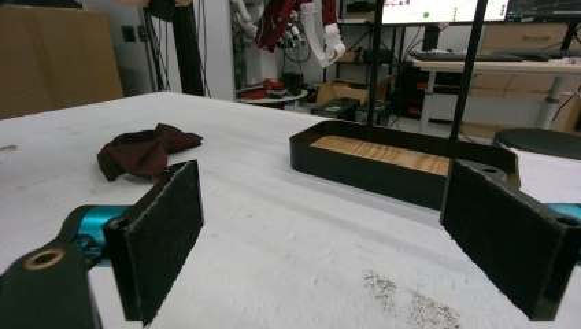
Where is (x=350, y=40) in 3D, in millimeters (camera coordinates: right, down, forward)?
(613, -1270, 3025)

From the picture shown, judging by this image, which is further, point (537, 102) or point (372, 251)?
point (537, 102)

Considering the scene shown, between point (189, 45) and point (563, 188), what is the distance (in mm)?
1402

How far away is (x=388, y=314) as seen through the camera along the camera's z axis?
0.153 metres

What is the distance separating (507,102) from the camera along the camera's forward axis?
155.4 cm

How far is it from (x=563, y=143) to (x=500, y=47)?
129.1 cm

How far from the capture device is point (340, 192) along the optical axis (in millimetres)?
267

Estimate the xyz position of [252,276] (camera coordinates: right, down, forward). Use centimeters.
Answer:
(-2.2, 6.7, 17.8)

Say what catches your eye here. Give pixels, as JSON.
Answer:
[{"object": "plain tie", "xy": [148, 152]}]

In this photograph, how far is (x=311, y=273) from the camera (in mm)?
180

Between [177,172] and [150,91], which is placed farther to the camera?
[150,91]

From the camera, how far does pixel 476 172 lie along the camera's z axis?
0.084m

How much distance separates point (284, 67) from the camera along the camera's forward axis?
3.346 meters

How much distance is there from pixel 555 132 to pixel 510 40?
116.8 cm

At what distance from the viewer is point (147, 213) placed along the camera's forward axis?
65 millimetres

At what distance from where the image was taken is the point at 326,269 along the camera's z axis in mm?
182

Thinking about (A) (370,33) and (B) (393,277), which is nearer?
(B) (393,277)

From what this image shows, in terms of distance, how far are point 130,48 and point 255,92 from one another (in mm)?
1142
